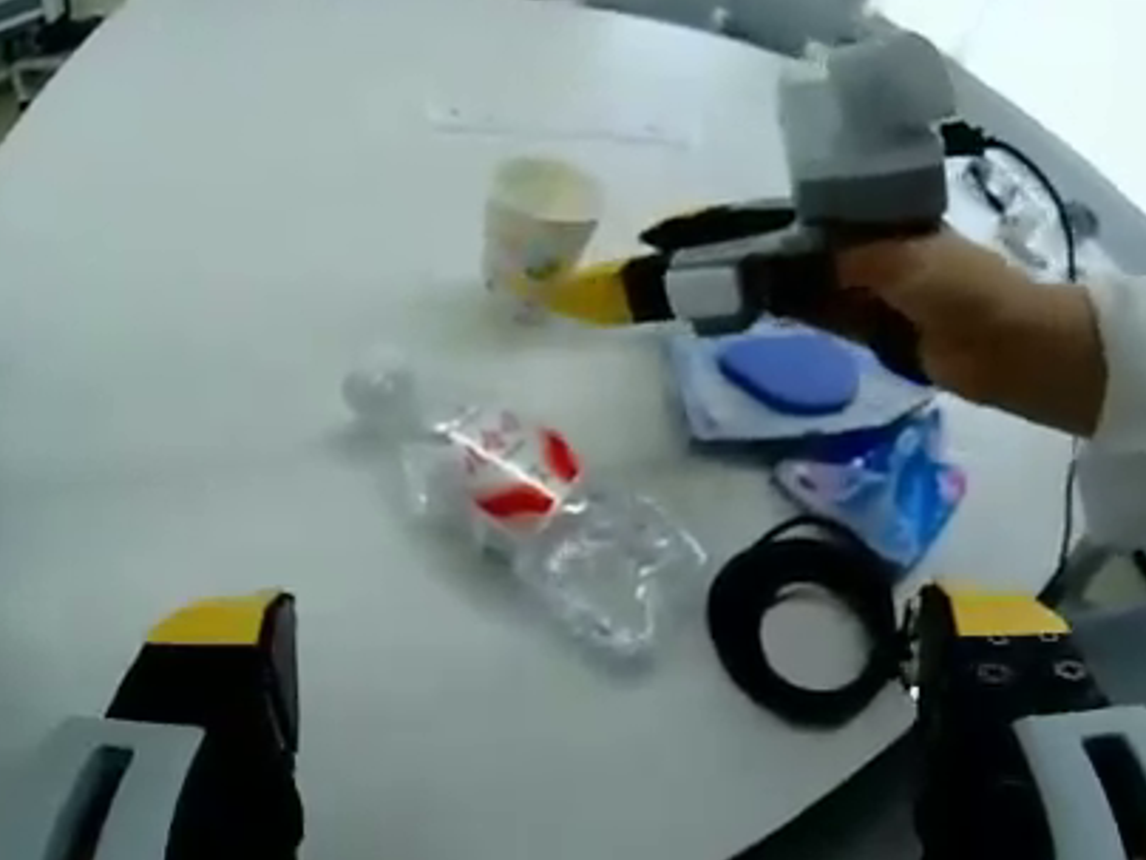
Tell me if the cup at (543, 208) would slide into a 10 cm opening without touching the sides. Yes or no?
Yes
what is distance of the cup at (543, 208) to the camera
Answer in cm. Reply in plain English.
It's about 34.2 cm away.
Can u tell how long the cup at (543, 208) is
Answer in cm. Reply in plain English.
Roughly 9.7 cm at its longest.
